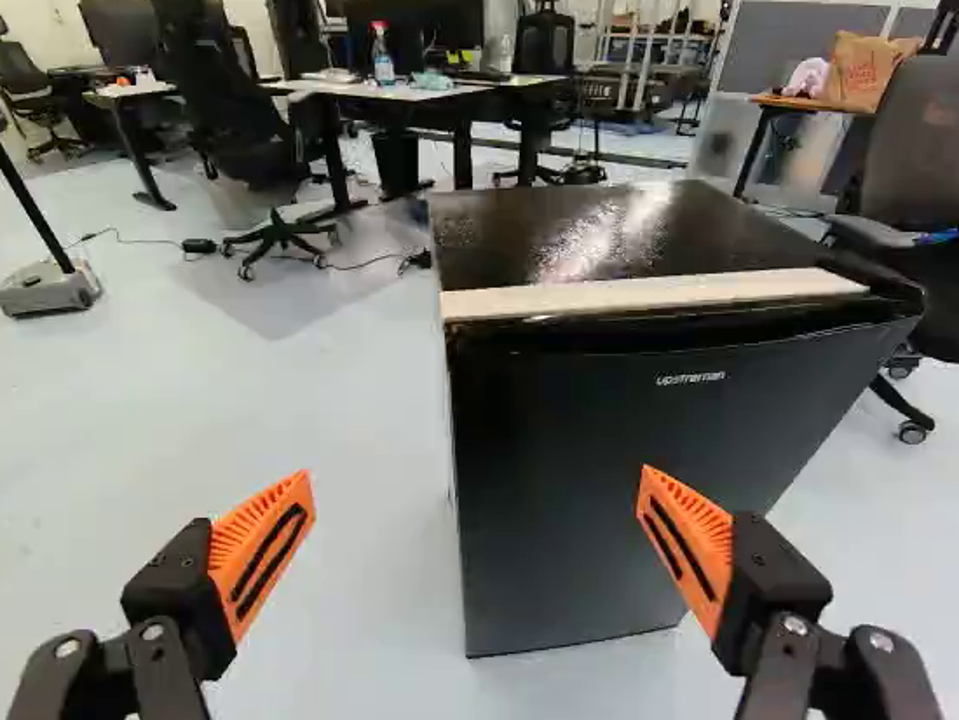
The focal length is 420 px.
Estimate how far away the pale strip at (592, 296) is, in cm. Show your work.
Physical size ≈ 41.5 cm
Opposite edges: (442, 306), (855, 281)
Size in pixels = √((855 − 442)² + (306 − 281)²) = 414 px
Depth = focal length × physical size ÷ size in pixels = 420 × 41.5 ÷ 414 = 42.1 cm
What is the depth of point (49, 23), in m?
3.81
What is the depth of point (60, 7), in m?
3.79
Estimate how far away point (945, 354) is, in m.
1.02
